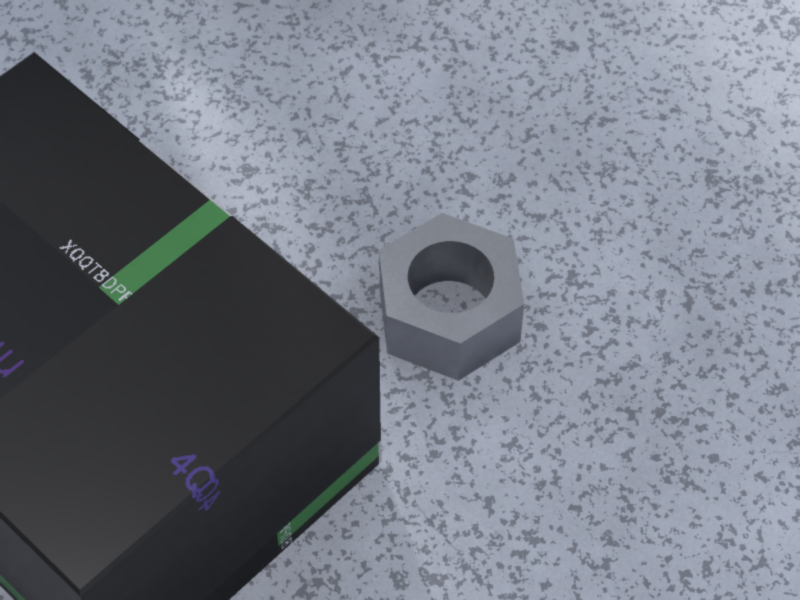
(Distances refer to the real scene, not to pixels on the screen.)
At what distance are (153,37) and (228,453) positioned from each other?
169 millimetres

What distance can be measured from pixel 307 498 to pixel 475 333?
5.6 centimetres

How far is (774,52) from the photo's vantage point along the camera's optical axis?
1.643 ft

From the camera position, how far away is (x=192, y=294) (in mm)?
392

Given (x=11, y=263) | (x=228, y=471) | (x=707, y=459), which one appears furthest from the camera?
(x=707, y=459)

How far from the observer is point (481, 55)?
50.0 centimetres

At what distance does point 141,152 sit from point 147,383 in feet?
0.193

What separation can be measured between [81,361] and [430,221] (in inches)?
4.05

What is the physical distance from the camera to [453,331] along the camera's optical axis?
433 millimetres

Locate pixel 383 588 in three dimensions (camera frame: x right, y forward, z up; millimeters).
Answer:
(-4, 416, -64)

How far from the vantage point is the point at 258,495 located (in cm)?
39.0

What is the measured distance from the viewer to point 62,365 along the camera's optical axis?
1.255 feet

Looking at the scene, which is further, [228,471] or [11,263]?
[11,263]

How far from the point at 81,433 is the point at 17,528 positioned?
0.023 metres

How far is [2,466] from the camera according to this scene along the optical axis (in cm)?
37.0

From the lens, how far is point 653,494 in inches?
16.88

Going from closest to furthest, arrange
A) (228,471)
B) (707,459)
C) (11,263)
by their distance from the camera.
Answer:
1. (228,471)
2. (11,263)
3. (707,459)

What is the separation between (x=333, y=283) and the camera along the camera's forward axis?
18.12 inches

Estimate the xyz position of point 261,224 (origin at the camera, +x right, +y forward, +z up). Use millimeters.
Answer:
(-34, 470, 19)

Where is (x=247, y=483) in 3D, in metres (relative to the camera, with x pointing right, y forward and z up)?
(-0.031, 0.382, -0.037)

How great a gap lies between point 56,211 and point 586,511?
0.444 feet

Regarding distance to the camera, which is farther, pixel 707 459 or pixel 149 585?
pixel 707 459
